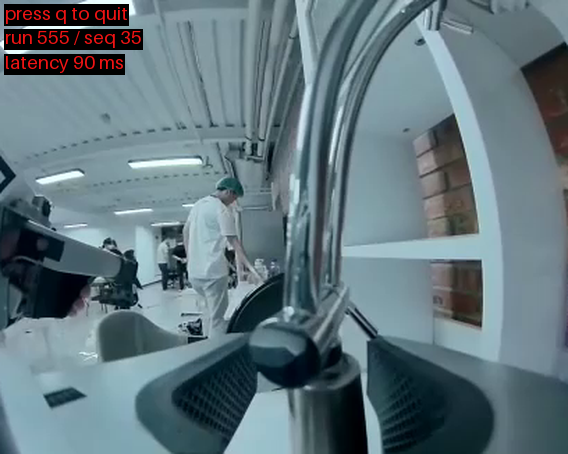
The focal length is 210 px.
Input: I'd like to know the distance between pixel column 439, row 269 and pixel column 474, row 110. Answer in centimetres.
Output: It's about 46.6 cm.
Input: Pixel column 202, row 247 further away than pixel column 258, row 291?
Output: yep
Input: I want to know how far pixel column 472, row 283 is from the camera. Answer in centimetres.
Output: Looks like 33.7 cm.
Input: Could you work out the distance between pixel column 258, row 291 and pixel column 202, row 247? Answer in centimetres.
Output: Roughly 139.0 cm.
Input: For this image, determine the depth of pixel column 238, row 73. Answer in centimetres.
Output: I'd estimate 202.5 cm.
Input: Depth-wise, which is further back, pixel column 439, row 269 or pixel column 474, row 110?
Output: Pixel column 439, row 269, by depth.
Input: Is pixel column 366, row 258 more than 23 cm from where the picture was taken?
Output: yep
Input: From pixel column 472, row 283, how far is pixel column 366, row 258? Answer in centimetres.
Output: About 26.2 cm.
